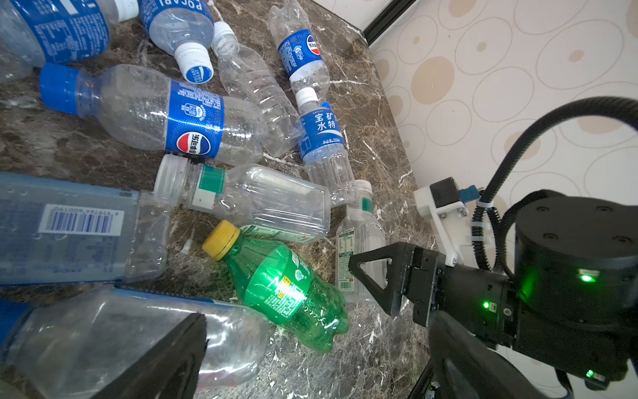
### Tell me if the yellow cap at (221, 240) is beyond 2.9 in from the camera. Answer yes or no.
yes

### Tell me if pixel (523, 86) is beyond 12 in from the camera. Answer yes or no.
yes

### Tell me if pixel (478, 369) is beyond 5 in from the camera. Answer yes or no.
no

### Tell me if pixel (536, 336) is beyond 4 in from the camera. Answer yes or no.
yes

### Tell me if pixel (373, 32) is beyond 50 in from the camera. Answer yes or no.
no

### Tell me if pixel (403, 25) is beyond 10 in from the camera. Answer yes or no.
yes

